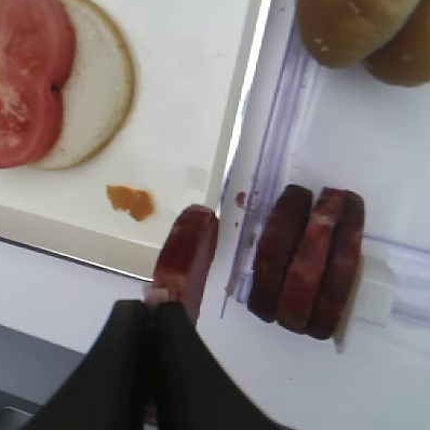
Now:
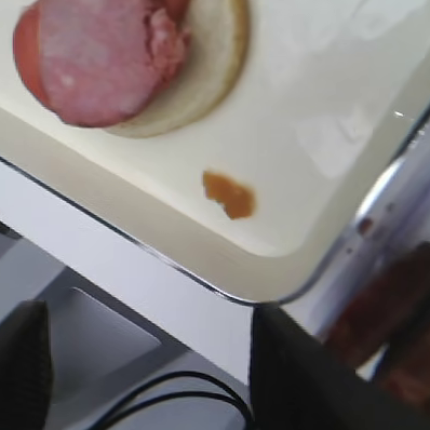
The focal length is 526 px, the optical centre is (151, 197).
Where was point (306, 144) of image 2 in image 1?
[180, 142]
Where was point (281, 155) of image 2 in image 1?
[164, 156]
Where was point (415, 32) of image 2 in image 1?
[231, 43]
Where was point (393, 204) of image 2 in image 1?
[255, 173]
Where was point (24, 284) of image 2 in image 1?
out of view
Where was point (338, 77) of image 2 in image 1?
[190, 85]
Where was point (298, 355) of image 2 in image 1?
on the gripper
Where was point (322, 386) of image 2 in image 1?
on the gripper
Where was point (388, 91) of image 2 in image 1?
[225, 87]
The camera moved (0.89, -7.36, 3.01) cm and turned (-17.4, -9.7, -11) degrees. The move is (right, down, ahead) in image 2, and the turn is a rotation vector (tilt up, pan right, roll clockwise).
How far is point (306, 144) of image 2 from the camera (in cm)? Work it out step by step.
Match in image 1: (180, 142)
Lens distortion: small
Without the rotation = (180, 142) rotated by (17.4, 9.7, 11) degrees = (305, -17)
Parallax in y = -17 − 144 = -161 px
Pixels from centre = -17 − 197 = -214 px
Depth = (focal length × move down − pixels from centre × move ahead) / parallax = (526 × (-7.36) − (-214) × 3.01) / (-161) = (-3871.36 − (-644.14)) / (-161) = -3227.22 / (-161) = 20.0 cm
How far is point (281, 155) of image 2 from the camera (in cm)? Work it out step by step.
Match in image 1: (164, 156)
Lens distortion: small
Without the rotation = (164, 156) rotated by (17.4, 9.7, 11) degrees = (284, -3)
Parallax in y = -3 − 155 = -158 px
Pixels from centre = -3 − 197 = -200 px
Depth = (focal length × move down − pixels from centre × move ahead) / parallax = (526 × (-7.36) − (-200) × 3.01) / (-158) = (-3871.36 − (-602)) / (-158) = -3269.36 / (-158) = 20.7 cm
